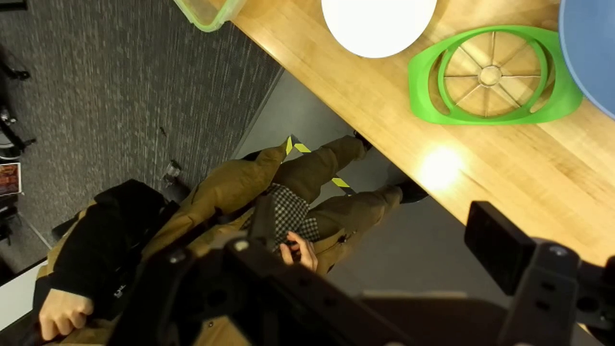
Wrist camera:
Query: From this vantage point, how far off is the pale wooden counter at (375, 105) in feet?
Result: 1.8 feet.
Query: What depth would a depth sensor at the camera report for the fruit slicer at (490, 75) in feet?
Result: 1.5 feet.
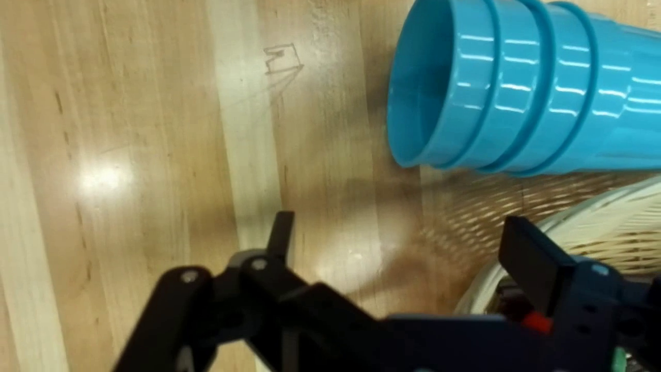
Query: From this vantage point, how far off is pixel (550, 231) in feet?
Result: 0.6 feet.
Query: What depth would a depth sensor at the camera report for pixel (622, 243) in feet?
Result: 0.7 feet.
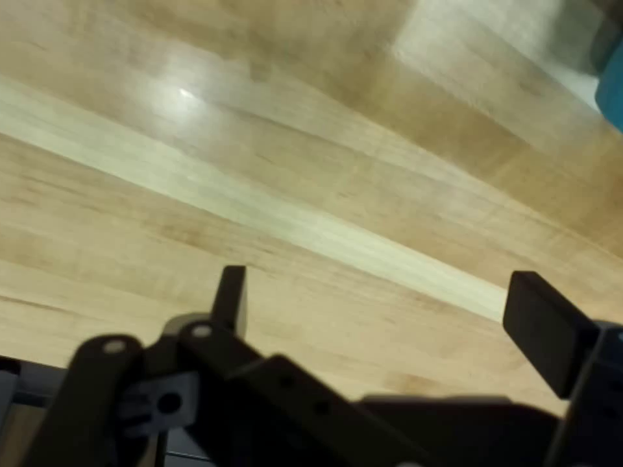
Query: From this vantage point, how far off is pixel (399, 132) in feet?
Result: 0.7 feet.
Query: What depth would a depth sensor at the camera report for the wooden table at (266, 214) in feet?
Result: 0.8 feet.
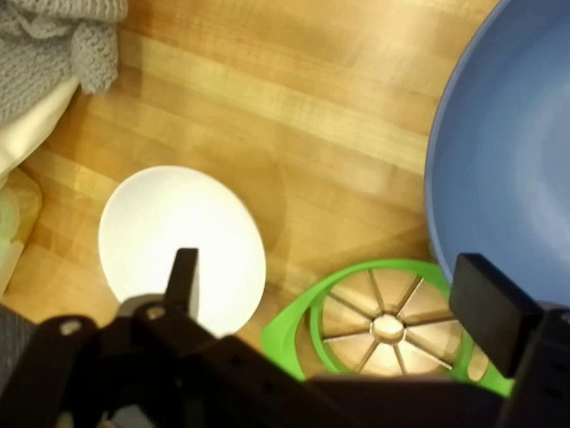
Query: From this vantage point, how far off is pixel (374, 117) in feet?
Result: 1.1 feet.
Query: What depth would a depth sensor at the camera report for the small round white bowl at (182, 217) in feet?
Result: 1.3 feet.
